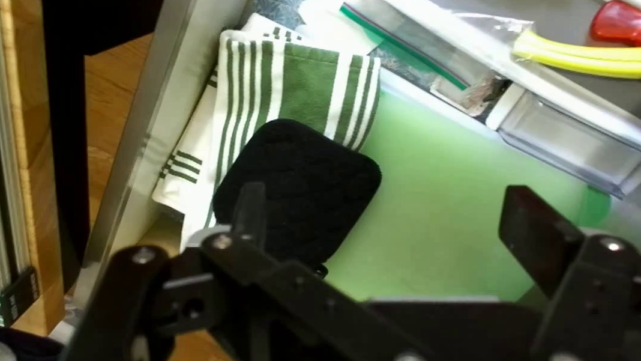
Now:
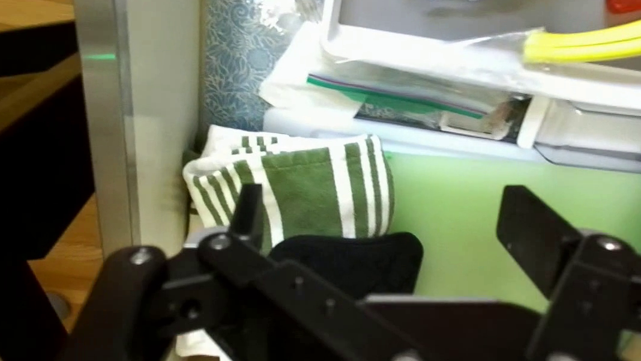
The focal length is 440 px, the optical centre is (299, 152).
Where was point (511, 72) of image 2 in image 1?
[501, 58]
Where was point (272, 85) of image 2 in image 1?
[310, 6]
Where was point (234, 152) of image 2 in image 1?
[265, 35]
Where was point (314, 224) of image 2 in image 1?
[305, 116]
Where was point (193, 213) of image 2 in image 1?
[211, 85]
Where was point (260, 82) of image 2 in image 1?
[301, 0]
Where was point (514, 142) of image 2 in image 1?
[483, 122]
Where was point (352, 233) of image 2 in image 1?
[331, 135]
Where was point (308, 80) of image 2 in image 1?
[341, 8]
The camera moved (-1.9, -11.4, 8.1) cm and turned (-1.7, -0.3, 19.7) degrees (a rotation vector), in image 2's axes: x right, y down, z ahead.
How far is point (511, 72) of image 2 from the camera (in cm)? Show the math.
In image 1: (501, 58)
Lens distortion: small
Without the rotation = (501, 58) rotated by (1.7, 0.3, -19.7) degrees = (459, -20)
Parallax in y = -20 − 72 = -92 px
Pixels from centre = -20 − 152 = -172 px
Depth = (focal length × move down − pixels from centre × move ahead) / parallax = (440 × (-11.4) − (-172) × 8.1) / (-92) = (-5016 − (-1393.2)) / (-92) = -3622.8 / (-92) = 39.4 cm
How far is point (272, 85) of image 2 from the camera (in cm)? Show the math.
In image 1: (310, 6)
Lens distortion: small
Without the rotation = (310, 6) rotated by (1.7, 0.3, -19.7) degrees = (260, -4)
Parallax in y = -4 − 85 = -89 px
Pixels from centre = -4 − 152 = -156 px
Depth = (focal length × move down − pixels from centre × move ahead) / parallax = (440 × (-11.4) − (-156) × 8.1) / (-89) = (-5016 − (-1263.6)) / (-89) = -3752.4 / (-89) = 42.2 cm
